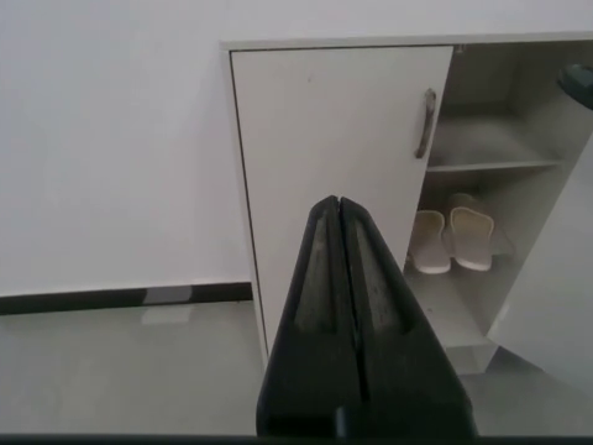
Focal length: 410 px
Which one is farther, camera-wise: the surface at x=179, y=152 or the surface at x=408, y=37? The surface at x=179, y=152
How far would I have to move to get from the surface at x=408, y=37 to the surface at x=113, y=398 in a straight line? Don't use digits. One thousand fifty-five millimetres
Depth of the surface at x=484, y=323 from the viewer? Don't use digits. Nine hundred seventy-five millimetres
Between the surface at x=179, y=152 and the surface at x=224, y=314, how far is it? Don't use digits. Five hundred thirty-three millimetres
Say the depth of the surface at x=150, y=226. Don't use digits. One thousand forty-five millimetres
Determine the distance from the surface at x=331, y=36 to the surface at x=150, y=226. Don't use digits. Seven hundred thirty-one millimetres
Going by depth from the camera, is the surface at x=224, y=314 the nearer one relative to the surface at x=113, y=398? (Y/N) N
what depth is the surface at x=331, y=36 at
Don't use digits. Four hundred ninety-six millimetres
